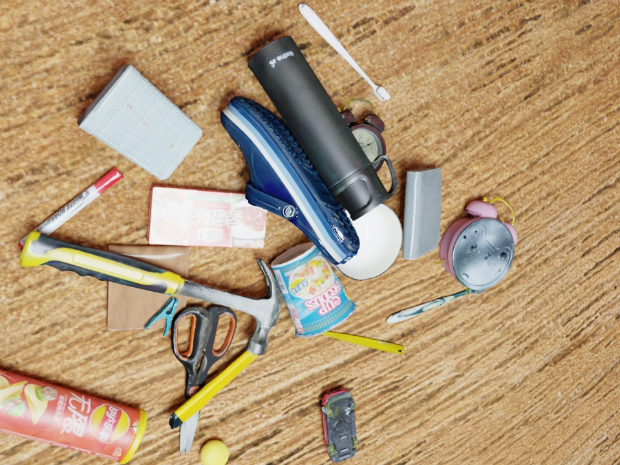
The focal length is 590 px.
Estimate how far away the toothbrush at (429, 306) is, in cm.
97.6
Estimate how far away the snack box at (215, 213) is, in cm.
79.1
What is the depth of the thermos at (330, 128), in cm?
77.2
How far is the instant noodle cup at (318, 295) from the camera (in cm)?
83.9
